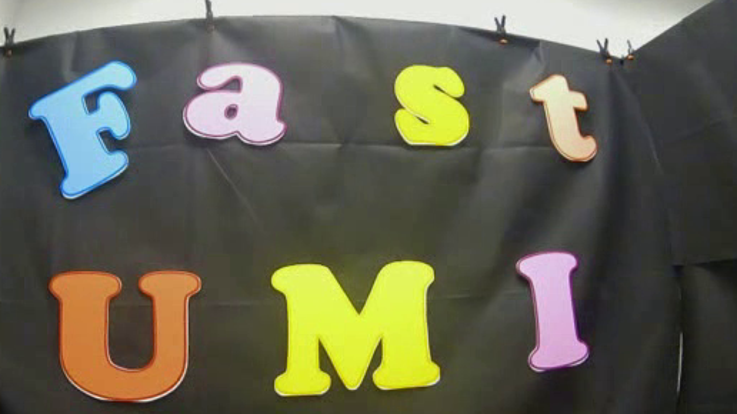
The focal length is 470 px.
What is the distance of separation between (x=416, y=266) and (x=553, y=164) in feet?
1.37

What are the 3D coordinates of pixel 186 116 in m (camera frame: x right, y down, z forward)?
(-0.367, -0.225, 0.883)

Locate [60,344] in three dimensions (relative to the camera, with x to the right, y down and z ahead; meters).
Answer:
(-0.588, 0.290, 0.695)

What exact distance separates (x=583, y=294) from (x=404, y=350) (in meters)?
0.42

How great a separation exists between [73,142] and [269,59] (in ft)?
1.55

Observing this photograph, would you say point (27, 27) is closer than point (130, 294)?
No

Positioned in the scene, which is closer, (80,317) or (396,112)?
(80,317)

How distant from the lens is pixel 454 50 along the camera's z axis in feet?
3.54

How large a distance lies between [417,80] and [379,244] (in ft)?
1.46

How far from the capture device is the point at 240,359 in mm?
777

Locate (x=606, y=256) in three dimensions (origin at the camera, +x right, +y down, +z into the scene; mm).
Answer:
(551, 103, 946)

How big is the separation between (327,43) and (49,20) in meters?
0.89

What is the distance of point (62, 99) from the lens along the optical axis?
83.4 centimetres

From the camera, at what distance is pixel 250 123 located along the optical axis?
915 mm

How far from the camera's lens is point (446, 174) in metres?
0.97

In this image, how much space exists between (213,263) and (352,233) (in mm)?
277

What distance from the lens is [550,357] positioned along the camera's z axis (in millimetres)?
854

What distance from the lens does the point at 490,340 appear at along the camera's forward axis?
0.86 metres

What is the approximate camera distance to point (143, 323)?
29.60 inches

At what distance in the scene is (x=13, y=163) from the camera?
76.6 cm
